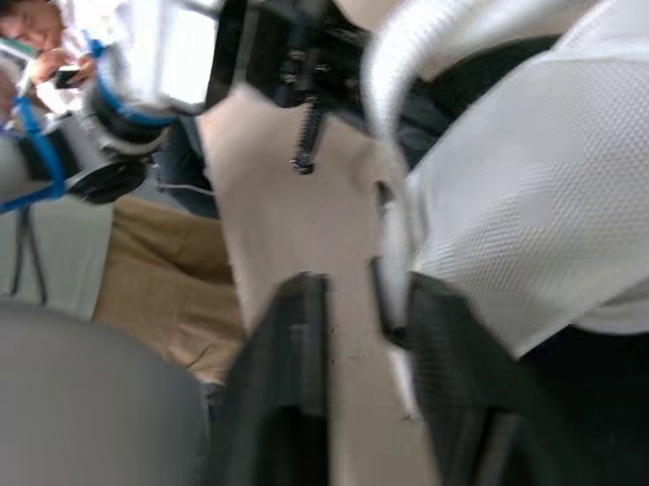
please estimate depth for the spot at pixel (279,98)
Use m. 0.180m
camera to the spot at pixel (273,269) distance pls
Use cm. 27.8cm
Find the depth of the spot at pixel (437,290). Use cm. 8.1cm
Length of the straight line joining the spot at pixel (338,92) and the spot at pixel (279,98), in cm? 2.7cm
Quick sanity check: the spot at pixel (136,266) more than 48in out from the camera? no
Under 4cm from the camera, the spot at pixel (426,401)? no
